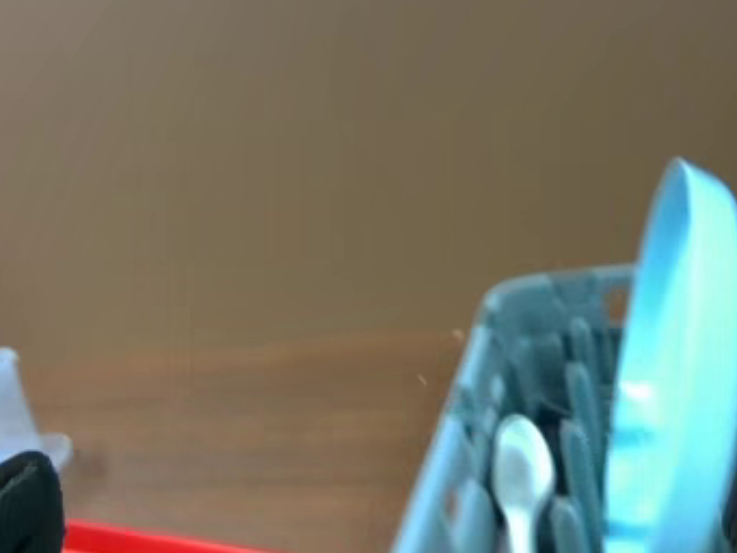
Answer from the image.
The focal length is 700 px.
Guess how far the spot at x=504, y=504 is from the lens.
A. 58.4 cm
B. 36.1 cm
B. 36.1 cm
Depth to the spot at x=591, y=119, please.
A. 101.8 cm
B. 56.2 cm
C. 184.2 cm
B. 56.2 cm
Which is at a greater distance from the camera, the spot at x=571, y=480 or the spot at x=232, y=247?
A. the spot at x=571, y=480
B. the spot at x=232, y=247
B. the spot at x=232, y=247
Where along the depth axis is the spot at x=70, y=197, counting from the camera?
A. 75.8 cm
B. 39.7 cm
A. 75.8 cm
